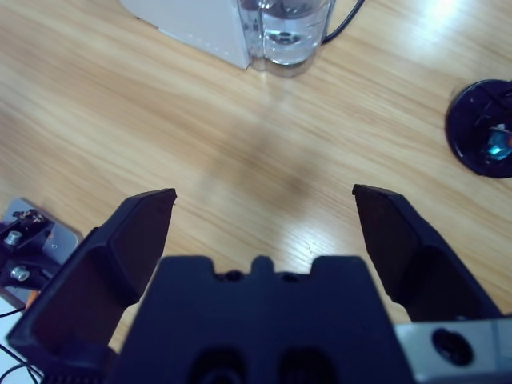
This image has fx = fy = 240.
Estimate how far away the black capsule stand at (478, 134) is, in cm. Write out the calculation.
Actual size ~ 10.1 cm
Edge pixels: (478, 82), (478, 174)
Size in pixels = 174 - 82 = 92 px
Distance = focal length * actual size / size in pixels = 240 * 10.1 / 92 = 26.3 cm
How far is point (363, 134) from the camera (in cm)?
26.9
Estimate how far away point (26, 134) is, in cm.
30.2
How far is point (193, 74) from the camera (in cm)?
28.8
